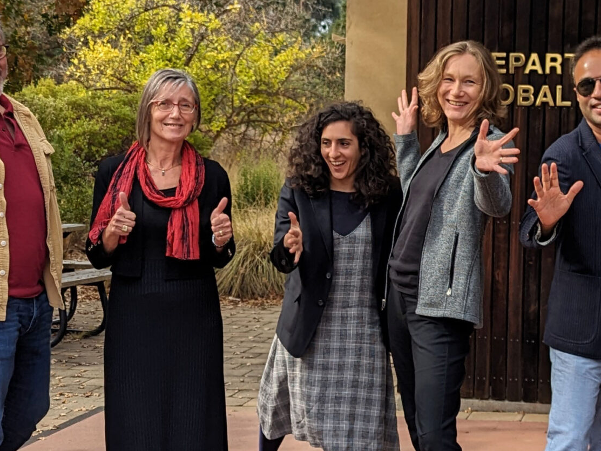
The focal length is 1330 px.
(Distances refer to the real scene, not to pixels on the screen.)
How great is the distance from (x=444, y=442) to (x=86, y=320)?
340 inches

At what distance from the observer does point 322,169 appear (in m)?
4.93

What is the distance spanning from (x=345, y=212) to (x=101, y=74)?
17744 millimetres

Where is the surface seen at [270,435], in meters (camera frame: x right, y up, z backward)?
(-0.12, -0.85, -5.32)

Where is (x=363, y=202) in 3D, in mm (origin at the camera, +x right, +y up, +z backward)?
(232, 84, -4919)

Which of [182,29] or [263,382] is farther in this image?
[182,29]

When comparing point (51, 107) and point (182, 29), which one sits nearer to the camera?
point (51, 107)

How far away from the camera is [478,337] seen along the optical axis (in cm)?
777

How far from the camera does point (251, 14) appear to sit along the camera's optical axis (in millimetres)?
25215

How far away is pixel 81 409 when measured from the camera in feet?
26.7

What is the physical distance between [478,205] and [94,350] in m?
6.92

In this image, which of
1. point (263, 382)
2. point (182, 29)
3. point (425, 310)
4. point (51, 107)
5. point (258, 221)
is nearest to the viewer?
point (425, 310)

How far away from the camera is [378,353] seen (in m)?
5.07

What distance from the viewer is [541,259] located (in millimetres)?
7767

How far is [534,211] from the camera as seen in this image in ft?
13.9

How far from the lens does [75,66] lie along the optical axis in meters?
22.4

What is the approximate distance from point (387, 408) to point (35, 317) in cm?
140

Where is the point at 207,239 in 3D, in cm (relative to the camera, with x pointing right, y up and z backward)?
(-32, -5, -451)

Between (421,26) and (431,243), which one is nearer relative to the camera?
(431,243)

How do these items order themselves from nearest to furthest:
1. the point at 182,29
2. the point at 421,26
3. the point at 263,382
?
1. the point at 263,382
2. the point at 421,26
3. the point at 182,29

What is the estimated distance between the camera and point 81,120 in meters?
19.5

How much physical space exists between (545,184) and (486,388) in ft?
12.6

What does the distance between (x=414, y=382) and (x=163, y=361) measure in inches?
33.3
